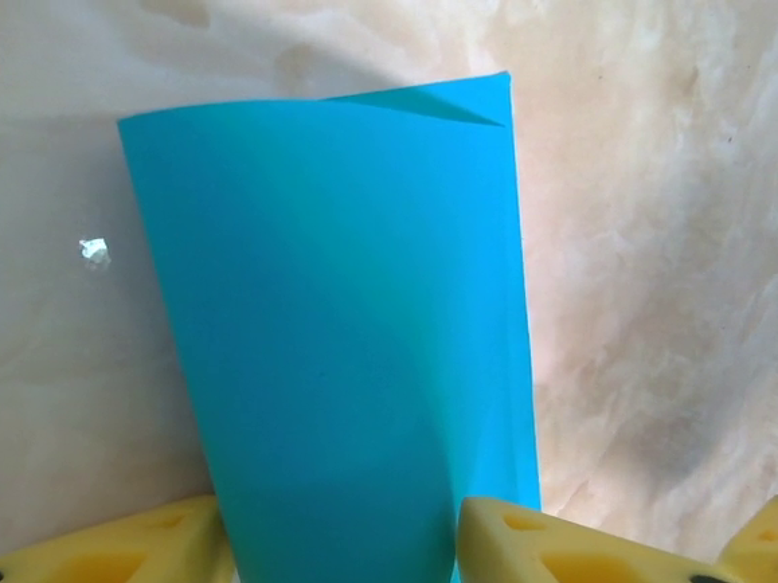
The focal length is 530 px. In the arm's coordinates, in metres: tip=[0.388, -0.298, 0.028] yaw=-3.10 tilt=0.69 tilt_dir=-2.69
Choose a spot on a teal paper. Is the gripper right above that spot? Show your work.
Teal paper: pixel (335, 238)
Where the gripper would land: (344, 519)
Offset right in the image ≈ -0.007 m
Offset up in the image ≈ 0.049 m
Image right, in the arm's axes = (cos(yaw), sin(yaw)) = (cos(-3.10), sin(-3.10)) = (-0.999, -0.042)
Image up, in the arm's axes = (-sin(yaw), cos(yaw)) = (0.042, -0.999)
Move = offset right × image right + offset up × image up = -0.007 × (-0.999, -0.042) + 0.049 × (0.042, -0.999) = (0.009, -0.049) m
Goal = tip + move = (0.388, -0.298) + (0.009, -0.049) = (0.397, -0.347) m
Length of the move = √(0.009² + (-0.049)²) = 0.050 m
Lined up (within 0.02 m)? 0.050 ≥ 0.02, so no
